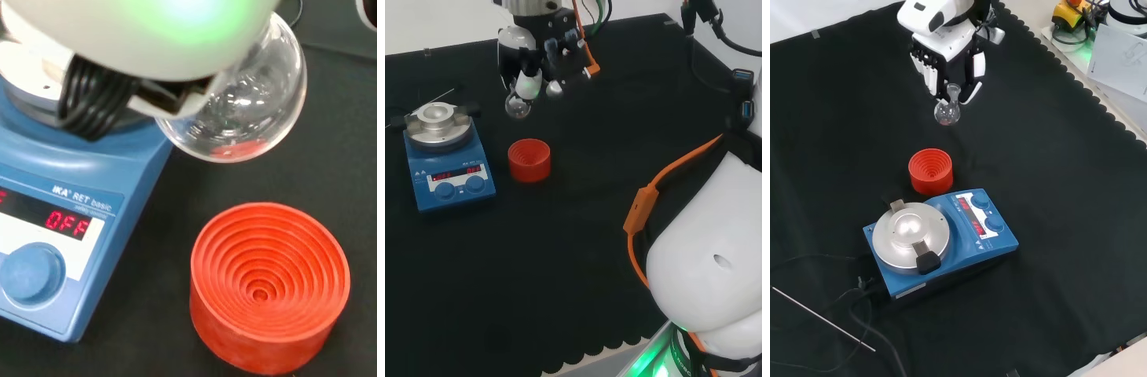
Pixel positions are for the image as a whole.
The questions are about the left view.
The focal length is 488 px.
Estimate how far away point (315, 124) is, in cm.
44.4
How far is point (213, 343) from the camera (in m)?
0.305
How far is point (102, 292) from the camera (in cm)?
32.0
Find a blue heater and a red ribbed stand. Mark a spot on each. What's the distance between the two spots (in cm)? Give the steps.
Blue heater: at (31, 233), depth ≈ 31.5 cm
Red ribbed stand: at (270, 284), depth ≈ 33.4 cm
Difference across the image ≈ 16.1 cm
Depth difference = 33.4 − 31.5 = 1.9 cm
Straight-line distance = √(difference across the image² + depth difference²) = √(16.1² + 1.9²) = 16.2 cm
